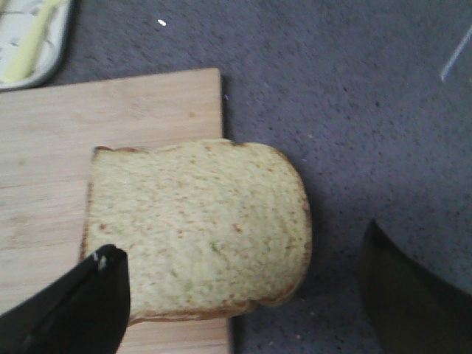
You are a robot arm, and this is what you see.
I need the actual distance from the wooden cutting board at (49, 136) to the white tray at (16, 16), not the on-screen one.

0.155 m

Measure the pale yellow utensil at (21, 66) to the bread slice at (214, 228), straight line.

0.235 m

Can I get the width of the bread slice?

0.145 m

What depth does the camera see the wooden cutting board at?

0.282 m

